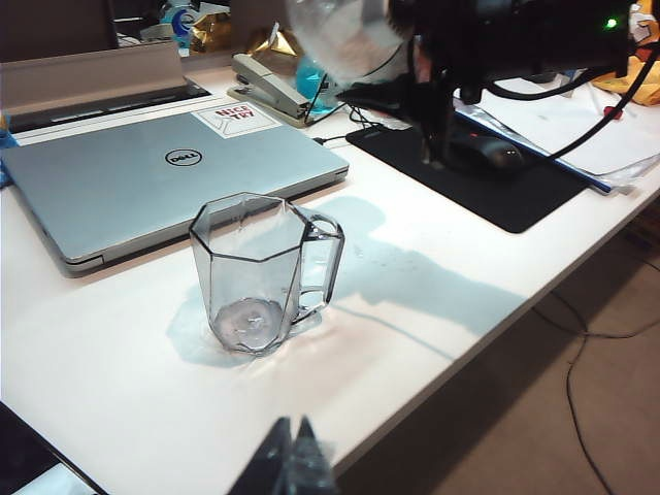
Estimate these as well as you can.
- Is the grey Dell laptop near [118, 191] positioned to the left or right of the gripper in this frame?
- From what I can see, left.
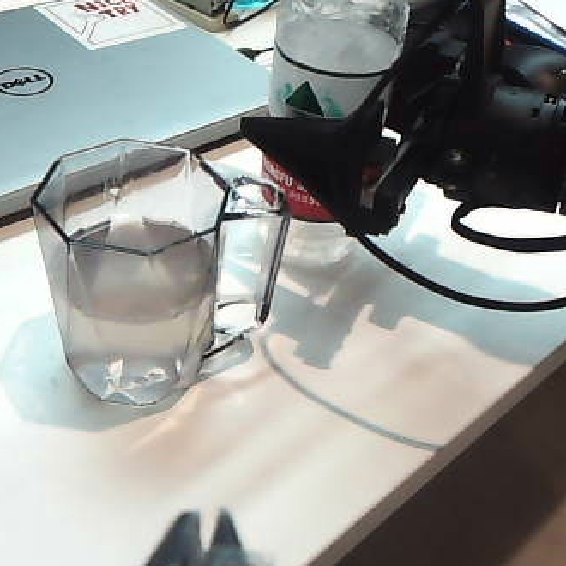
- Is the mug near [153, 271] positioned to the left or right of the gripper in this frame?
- From what I can see, left.
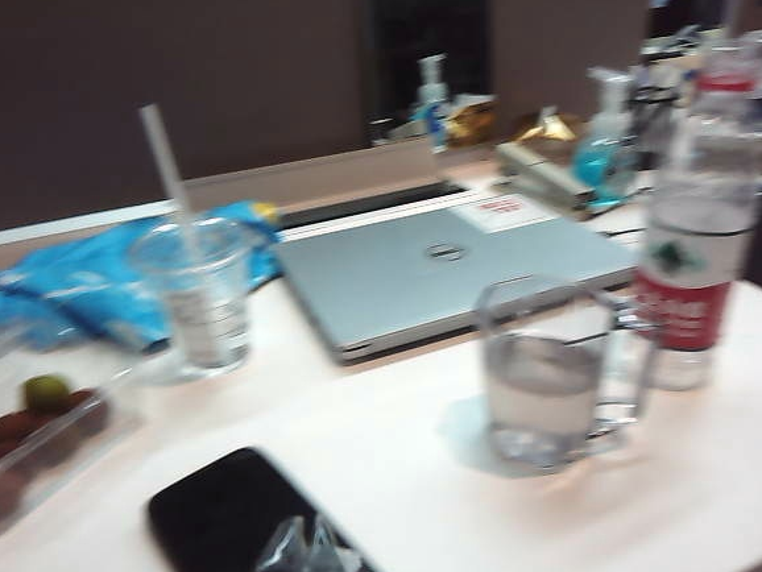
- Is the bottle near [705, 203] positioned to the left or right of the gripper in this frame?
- From what I can see, right.
